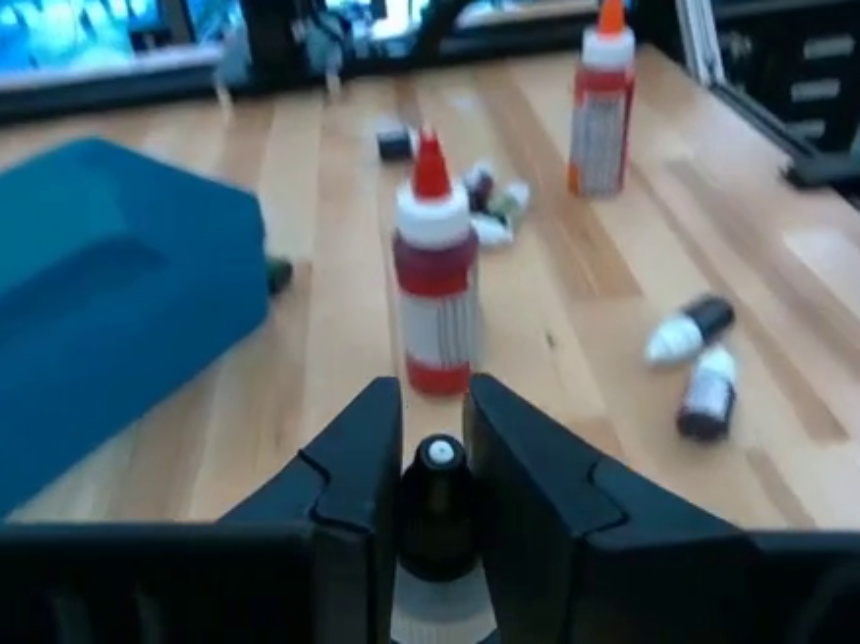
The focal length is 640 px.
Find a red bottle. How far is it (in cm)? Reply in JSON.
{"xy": [434, 240], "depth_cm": 23.8}
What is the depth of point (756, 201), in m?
0.383
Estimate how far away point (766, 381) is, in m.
0.274
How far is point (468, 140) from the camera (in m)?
0.490
